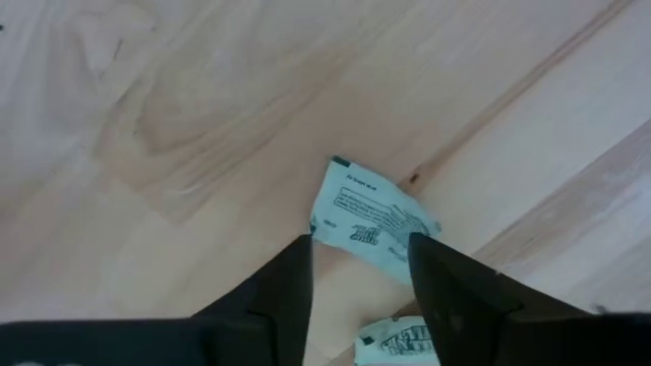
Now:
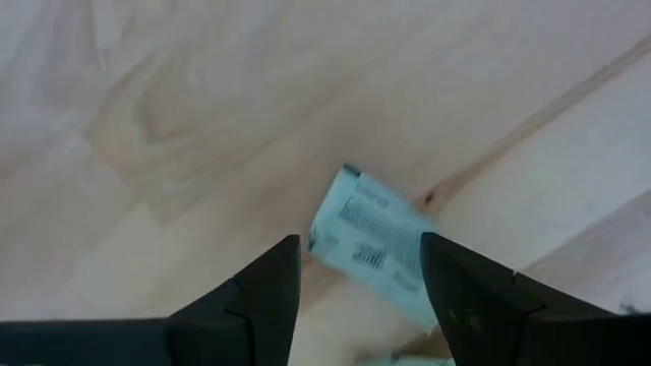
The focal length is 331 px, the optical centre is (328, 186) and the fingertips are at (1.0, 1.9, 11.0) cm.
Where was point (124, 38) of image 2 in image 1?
[116, 59]
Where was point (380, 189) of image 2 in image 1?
[368, 175]
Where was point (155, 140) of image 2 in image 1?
[157, 151]
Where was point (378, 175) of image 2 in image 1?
[366, 162]
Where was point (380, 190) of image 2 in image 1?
[369, 176]
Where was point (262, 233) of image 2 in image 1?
[267, 223]
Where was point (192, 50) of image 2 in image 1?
[182, 64]
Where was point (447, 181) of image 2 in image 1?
[428, 160]
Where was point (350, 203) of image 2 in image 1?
[343, 191]
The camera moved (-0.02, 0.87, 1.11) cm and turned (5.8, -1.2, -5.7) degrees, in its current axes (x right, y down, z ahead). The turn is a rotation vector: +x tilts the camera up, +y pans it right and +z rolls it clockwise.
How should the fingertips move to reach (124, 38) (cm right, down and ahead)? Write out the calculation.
Match in image 1: (116, 59)
Lens distortion: small
Corrected for the turn = (116, 59) rotated by (-5.8, 1.2, 5.7) degrees = (144, 79)
Parallax in y = 79 - 38 = 41 px
Pixels from centre = 79 - 186 = -107 px
Depth = (focal length × move down - pixels from centre × move ahead) / parallax = (331 × 0.87 - (-107) × 1.11) / 41 = (287.97 - (-118.77)) / 41 = 406.74 / 41 = 9.9 cm
Right of the camera = (x - centre x) × depth / focal length = (124 - 328) × 9.9 / 331 = -6.1 cm
Down from the camera = (y - centre y) × depth / focal length = (38 - 186) × 9.9 / 331 = -4.4 cm
Offset = (right, down, depth) - fingertips = (-6.1, -4.4, 9.9) - (1.0, 1.9, 11.0) = (-7.1, -6.3, -1.1) cm
Between the fingers? no
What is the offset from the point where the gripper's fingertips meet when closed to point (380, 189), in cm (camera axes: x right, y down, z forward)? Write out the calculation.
Match in image 1: (368, 175)
Lens distortion: small
Corrected for the turn = (368, 175) rotated by (-5.8, 1.2, 5.7) degrees = (374, 213)
Parallax in y = 213 - 189 = 24 px
Pixels from centre = 213 - 186 = 27 px
Depth = (focal length × move down - pixels from centre × move ahead) / parallax = (331 × 0.87 - 27 × 1.11) / 24 = (287.97 - 29.97) / 24 = 258 / 24 = 10.8 cm
Right of the camera = (x - centre x) × depth / focal length = (380 - 328) × 10.8 / 331 = 1.7 cm
Down from the camera = (y - centre y) × depth / focal length = (189 - 186) × 10.8 / 331 = 0.1 cm
Offset = (right, down, depth) - fingertips = (1.7, 0.1, 10.8) - (1.0, 1.9, 11.0) = (0.7, -1.8, -0.2) cm
Between the fingers? maybe
